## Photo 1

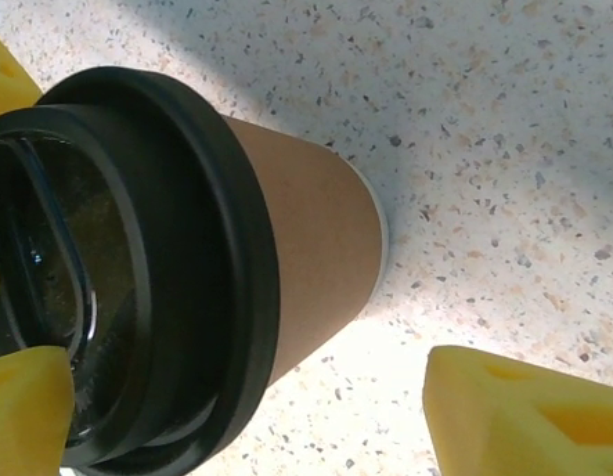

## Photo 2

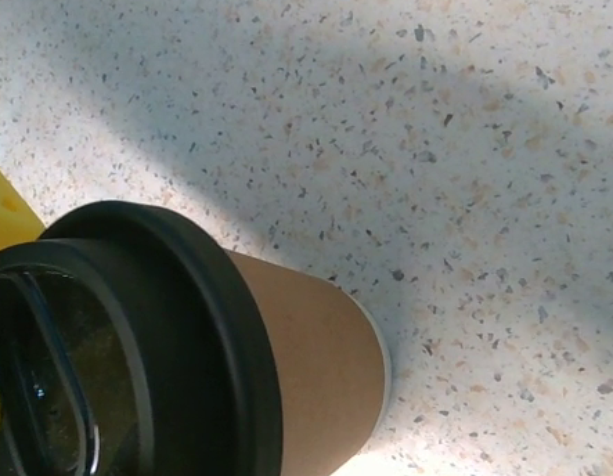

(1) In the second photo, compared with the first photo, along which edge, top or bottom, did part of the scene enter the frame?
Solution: Top.
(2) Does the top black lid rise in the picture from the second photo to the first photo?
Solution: Yes.
